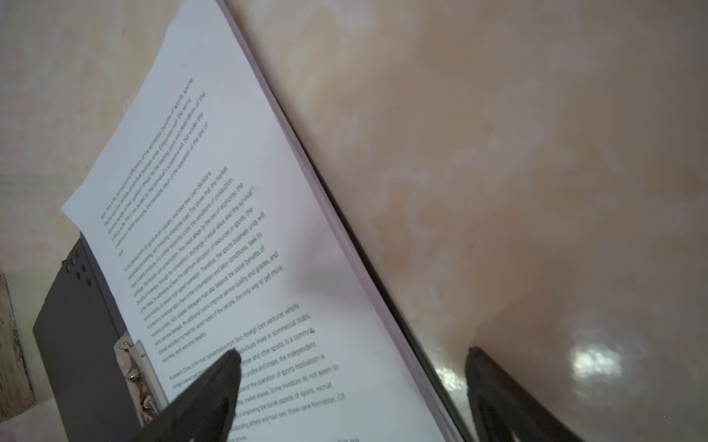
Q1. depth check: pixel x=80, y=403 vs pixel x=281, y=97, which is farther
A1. Looks like pixel x=80, y=403.

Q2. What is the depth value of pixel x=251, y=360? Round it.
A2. Its depth is about 15 centimetres.

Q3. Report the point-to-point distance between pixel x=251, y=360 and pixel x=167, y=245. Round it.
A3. The distance is about 9 centimetres.

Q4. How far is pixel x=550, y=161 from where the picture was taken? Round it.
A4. 8 centimetres, roughly.

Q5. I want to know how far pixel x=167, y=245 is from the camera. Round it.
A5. Estimated at 17 centimetres.

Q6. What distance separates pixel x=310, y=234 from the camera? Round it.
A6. It's roughly 12 centimetres from the lens.

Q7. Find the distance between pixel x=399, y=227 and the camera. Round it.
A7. Depth: 10 centimetres.

